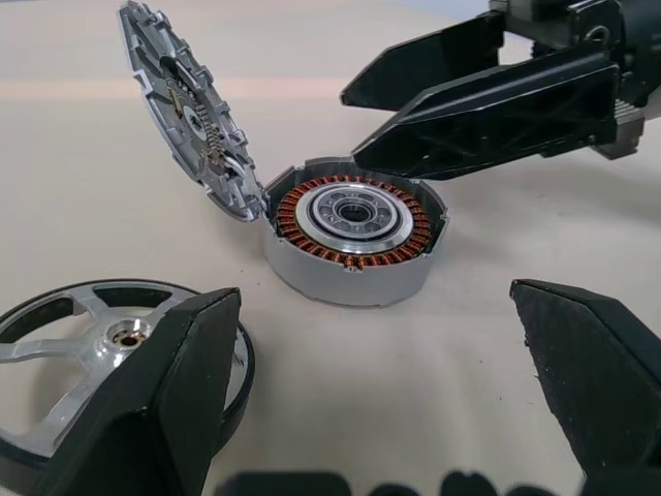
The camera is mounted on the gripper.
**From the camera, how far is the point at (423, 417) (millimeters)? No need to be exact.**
The depth is 141 mm.

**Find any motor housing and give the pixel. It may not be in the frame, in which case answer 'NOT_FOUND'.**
(355, 233)

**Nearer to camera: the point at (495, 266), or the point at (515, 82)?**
The point at (515, 82) is closer to the camera.

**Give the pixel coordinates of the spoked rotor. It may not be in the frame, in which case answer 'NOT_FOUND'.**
(93, 351)

